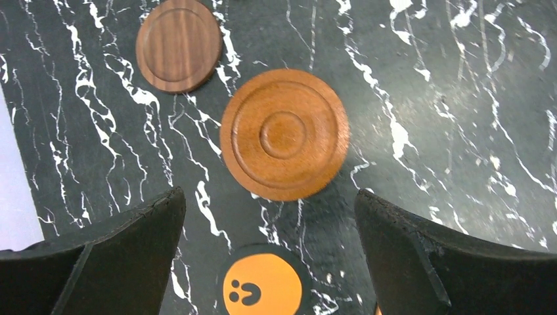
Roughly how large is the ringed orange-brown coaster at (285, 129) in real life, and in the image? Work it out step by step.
Physical size ≈ 10.9 cm
Edge pixels: (238, 181), (331, 88)
Size in the image = √((331 − 238)² + (181 − 88)²) = 132 px
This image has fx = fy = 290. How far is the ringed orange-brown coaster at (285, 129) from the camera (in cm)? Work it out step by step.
Depth = focal length × physical size / size in the image = 290 × 10.9 / 132 = 23.9 cm
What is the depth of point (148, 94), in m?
0.280
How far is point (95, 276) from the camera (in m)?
0.075
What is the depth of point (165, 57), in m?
0.268
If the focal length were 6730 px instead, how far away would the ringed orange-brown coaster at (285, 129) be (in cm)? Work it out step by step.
Depth = focal length × physical size / size in the image = 6730 × 10.9 / 132 = 555.7 cm
